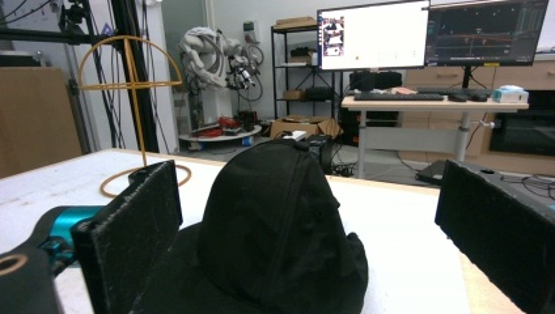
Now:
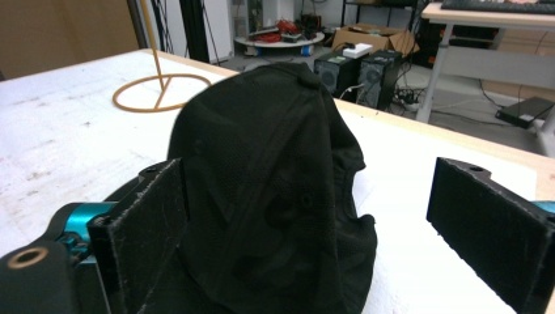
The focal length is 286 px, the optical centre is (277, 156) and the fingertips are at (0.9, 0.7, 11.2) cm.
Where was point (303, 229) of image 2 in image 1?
[321, 232]
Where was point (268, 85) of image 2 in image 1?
[277, 151]
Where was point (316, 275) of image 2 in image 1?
[337, 258]
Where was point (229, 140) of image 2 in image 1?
[266, 183]
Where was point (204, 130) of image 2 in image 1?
[246, 180]
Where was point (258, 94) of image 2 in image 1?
[274, 156]
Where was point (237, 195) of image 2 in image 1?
[280, 215]
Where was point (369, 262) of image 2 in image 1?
[363, 254]
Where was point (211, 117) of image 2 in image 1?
[247, 172]
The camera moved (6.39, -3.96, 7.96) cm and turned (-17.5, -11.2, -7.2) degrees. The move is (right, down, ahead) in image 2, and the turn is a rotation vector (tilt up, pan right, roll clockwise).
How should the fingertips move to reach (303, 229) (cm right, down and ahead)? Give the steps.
Match in image 1: (321, 232)
Lens distortion: small
With the camera's turn undone = (321, 232) rotated by (17.5, 11.2, 7.2) degrees = (374, 153)
Disparity in y = 153 - 229 = -76 px
Pixels from centre = 153 - 156 = -3 px
Depth = (focal length * move down - pixels from centre * move ahead) / disparity = (286 * (-3.96) - (-3) * 7.96) / (-76) = (-1132.56 - (-23.88)) / (-76) = -1108.68 / (-76) = 14.6 cm
Right of the camera = (x - centre x) * depth / focal length = (303 - 277) * 14.6 / 286 = 1.3 cm
Down from the camera = (y - centre y) * depth / focal length = (229 - 156) * 14.6 / 286 = 3.7 cm
From the fingertips = (right, down, depth) - fingertips = (1.3, 3.7, 14.6) - (0.9, 0.7, 11.2) = (0.4, 3.0, 3.4) cm
Between the fingers? no
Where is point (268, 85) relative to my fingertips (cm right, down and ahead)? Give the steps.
Match in image 1: (277, 151)
Lens distortion: small
With the camera's turn undone = (277, 151) rotated by (17.5, 11.2, 7.2) degrees = (342, 63)
Disparity in x = 342 - 268 = 74 px
Pixels from centre = 342 - 277 = 65 px
Depth = (focal length * move right - pixels from centre * move ahead) / disparity = (286 * 6.39 - 65 * 7.96) / 74 = (1827.54 - 517.4) / 74 = 1310.14 / 74 = 17.7 cm
Right of the camera = (x - centre x) * depth / focal length = (268 - 277) * 17.7 / 286 = -0.6 cm
Down from the camera = (y - centre y) * depth / focal length = (85 - 156) * 17.7 / 286 = -4.4 cm
From the fingertips = (right, down, depth) - fingertips = (-0.6, -4.4, 17.7) - (0.9, 0.7, 11.2) = (-1.5, -5.1, 6.5) cm
Between the fingers? no
